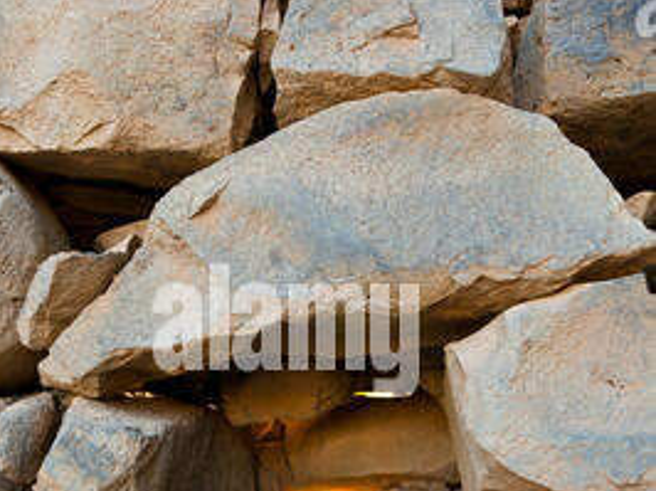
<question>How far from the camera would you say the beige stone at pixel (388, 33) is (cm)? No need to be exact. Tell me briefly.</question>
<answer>It's about 107 centimetres away.</answer>
